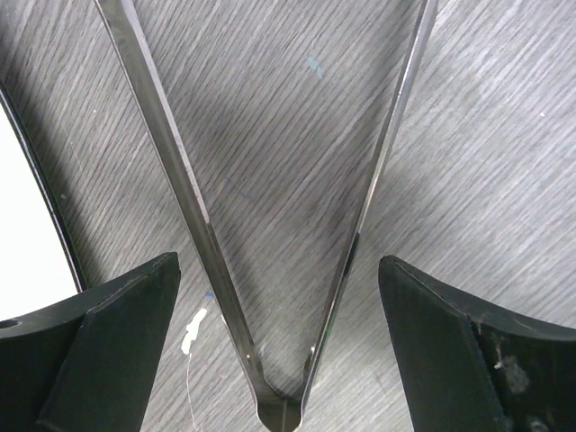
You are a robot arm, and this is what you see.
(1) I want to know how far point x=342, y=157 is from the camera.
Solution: The camera is 5.8 in from point x=342, y=157.
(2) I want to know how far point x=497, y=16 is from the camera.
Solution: The camera is 4.9 in from point x=497, y=16.
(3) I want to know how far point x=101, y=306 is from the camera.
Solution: The camera is 3.5 in from point x=101, y=306.
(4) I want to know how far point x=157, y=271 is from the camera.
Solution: The camera is 5.0 in from point x=157, y=271.
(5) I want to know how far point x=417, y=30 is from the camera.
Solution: The camera is 5.0 in from point x=417, y=30.
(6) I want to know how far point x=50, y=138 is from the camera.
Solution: The camera is 6.3 in from point x=50, y=138.
